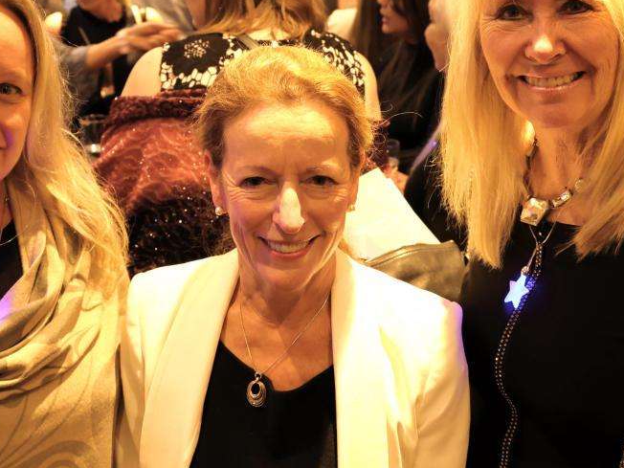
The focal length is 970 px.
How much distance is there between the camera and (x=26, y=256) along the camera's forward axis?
4.96 ft

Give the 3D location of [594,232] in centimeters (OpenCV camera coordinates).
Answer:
(41, 0, 141)

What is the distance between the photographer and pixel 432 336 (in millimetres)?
1516

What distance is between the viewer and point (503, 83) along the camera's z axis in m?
1.44

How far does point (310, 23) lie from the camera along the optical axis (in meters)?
2.52

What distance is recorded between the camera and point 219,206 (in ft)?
5.04

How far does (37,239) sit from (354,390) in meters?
0.55

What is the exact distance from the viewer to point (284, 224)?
55.3 inches

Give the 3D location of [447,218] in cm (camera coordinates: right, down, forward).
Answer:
(28, -3, 206)

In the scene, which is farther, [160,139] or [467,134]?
[160,139]

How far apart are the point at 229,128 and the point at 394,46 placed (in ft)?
7.43

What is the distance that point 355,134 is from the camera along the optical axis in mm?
1510

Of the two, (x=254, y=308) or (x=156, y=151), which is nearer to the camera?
(x=254, y=308)

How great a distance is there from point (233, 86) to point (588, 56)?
0.52 m

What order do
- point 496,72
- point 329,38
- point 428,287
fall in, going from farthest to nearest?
point 329,38 → point 428,287 → point 496,72

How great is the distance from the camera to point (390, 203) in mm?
1945

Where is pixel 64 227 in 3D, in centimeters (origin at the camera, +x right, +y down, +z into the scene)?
(-40, -1, 157)

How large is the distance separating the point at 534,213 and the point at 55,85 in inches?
31.0

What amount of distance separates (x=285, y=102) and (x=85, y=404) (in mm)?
544

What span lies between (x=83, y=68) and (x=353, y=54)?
4.41 ft

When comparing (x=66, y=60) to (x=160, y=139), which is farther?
(x=66, y=60)

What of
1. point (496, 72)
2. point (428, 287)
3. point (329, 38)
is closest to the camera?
point (496, 72)

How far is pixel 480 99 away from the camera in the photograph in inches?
62.7
